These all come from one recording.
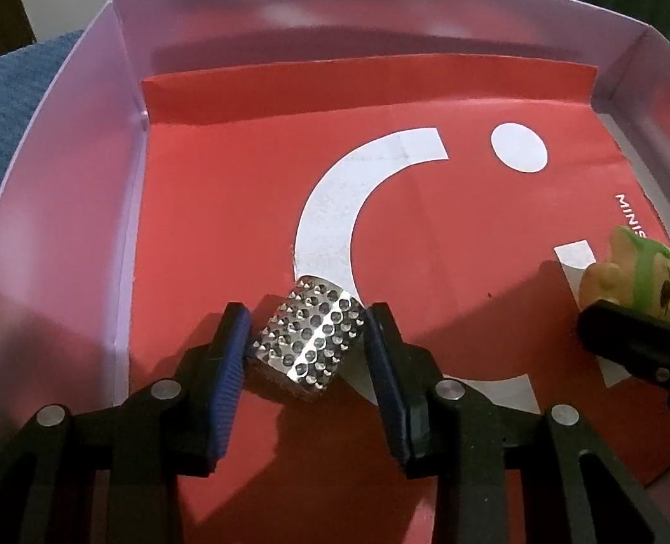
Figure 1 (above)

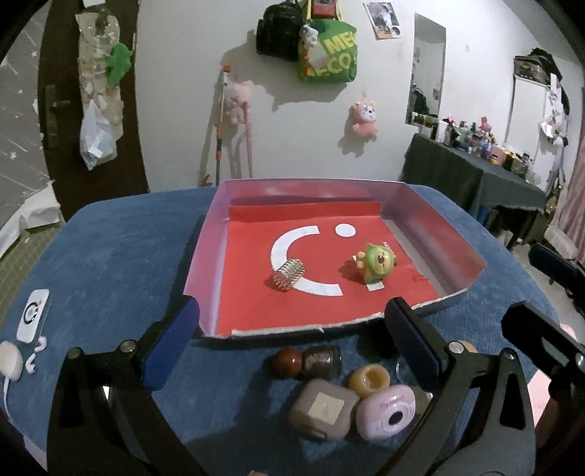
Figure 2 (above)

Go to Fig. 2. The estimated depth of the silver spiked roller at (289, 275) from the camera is 242 mm.
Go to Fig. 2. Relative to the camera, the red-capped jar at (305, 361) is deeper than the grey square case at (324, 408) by 31 mm.
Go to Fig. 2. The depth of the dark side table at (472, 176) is 837 mm.
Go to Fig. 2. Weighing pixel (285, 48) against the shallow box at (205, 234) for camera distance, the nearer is the shallow box at (205, 234).
